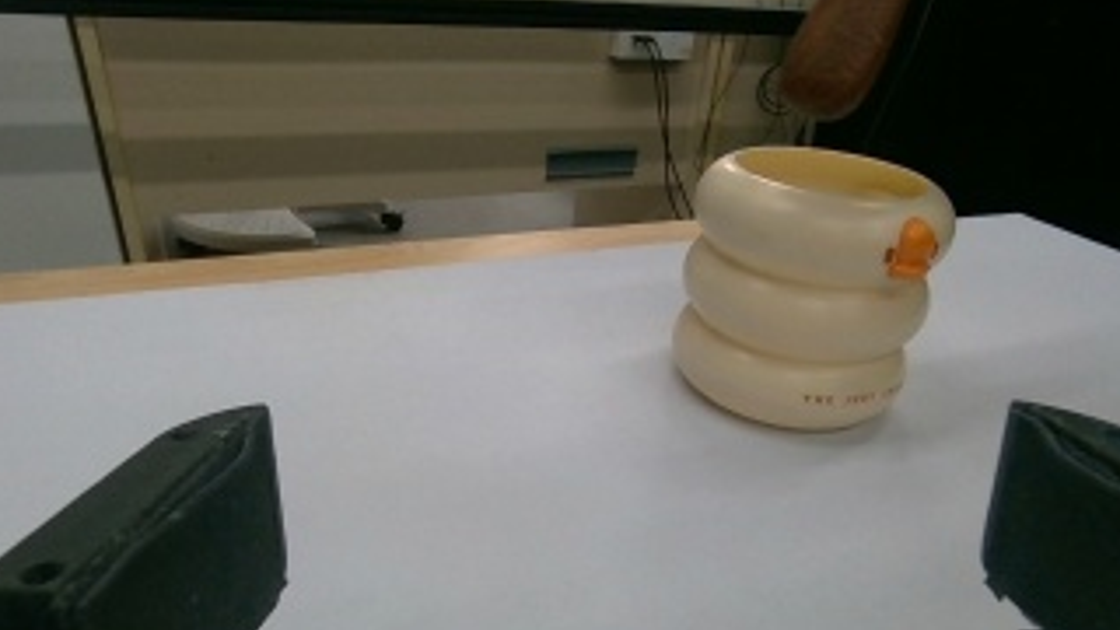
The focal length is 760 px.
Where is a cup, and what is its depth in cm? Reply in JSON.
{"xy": [810, 288], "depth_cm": 29.1}
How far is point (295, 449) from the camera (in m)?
0.289
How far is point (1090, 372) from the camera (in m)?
0.387
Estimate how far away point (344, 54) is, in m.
1.309
